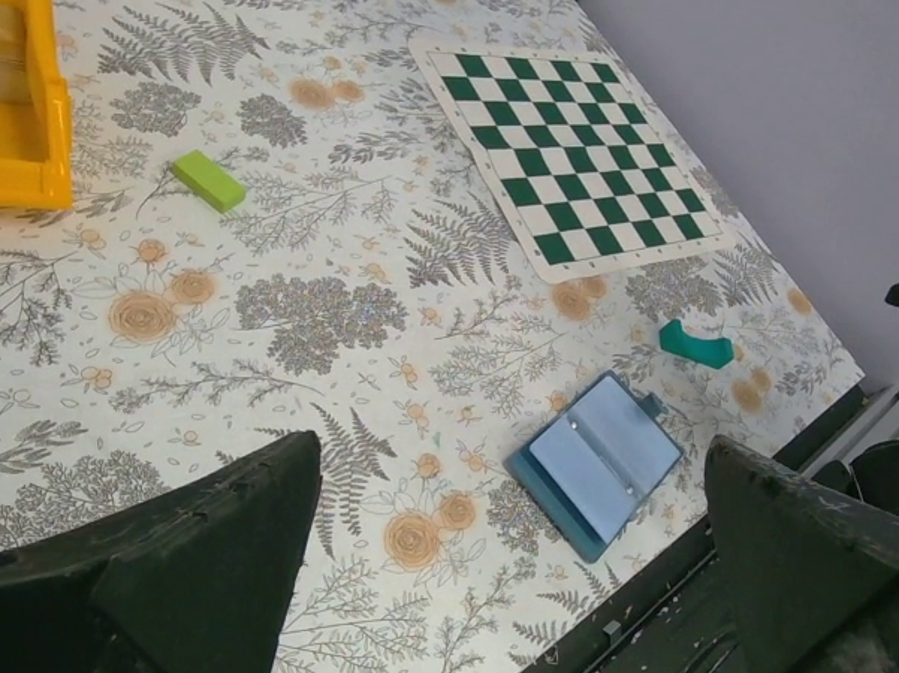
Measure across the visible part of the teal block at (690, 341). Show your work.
Actual size: about 8.4 cm
Edge pixels: (660, 330), (734, 359)
Size in the image = sqrt((734 - 660)^2 + (359 - 330)^2) = 79 px
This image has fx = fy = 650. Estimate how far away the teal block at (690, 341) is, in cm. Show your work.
Distance = focal length * actual size / size in the image = 650 * 8.4 / 79 = 69.1 cm
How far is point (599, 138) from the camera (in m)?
0.79
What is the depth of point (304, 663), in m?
0.38
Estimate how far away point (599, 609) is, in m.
0.49
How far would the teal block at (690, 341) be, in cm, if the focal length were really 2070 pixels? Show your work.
Distance = focal length * actual size / size in the image = 2070 * 8.4 / 79 = 220.1 cm
